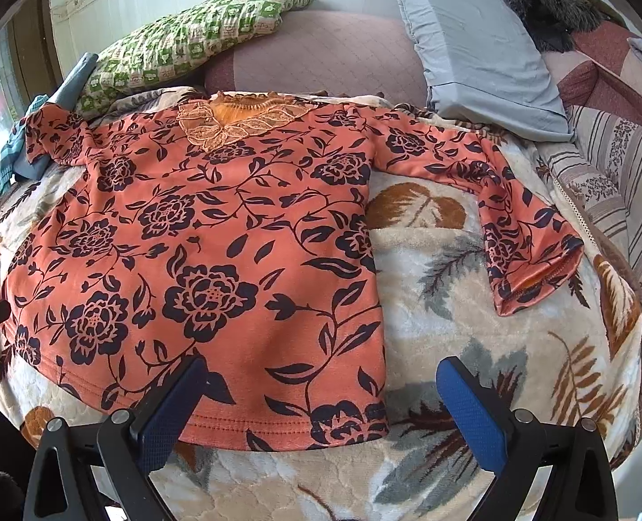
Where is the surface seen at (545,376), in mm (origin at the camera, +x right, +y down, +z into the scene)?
(213, 105, 177)

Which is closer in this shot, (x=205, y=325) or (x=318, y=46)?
(x=205, y=325)

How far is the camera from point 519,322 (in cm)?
21.3

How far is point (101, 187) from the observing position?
0.285 meters

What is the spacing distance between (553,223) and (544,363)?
13.2 centimetres

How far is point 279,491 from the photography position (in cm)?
13.6

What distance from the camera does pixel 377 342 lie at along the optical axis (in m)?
0.186

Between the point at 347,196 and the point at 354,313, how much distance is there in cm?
12.4

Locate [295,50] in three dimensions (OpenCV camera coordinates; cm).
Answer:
(-5.5, -46.7, 47.7)

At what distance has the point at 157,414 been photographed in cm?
6.6

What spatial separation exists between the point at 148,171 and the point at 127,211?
0.284 ft

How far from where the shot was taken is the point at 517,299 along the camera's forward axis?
0.212 meters

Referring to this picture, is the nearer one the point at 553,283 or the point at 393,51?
the point at 553,283

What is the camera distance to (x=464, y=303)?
0.759 feet

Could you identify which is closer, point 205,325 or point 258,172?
point 205,325

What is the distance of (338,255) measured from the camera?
22.4 cm

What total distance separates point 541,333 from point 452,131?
13.33 inches

